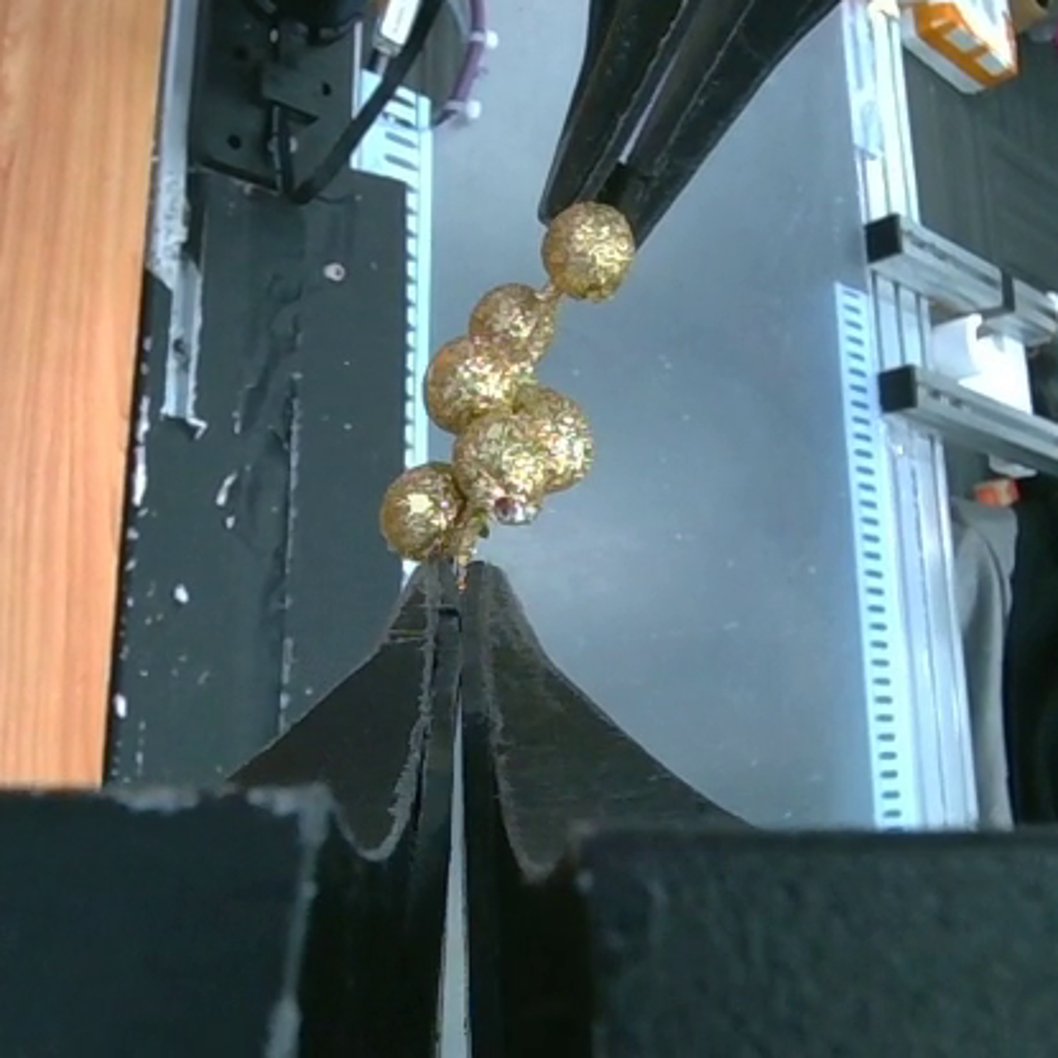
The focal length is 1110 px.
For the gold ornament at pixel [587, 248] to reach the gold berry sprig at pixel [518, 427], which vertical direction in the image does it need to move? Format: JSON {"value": "down"}
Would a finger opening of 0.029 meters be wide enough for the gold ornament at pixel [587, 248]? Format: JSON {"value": true}
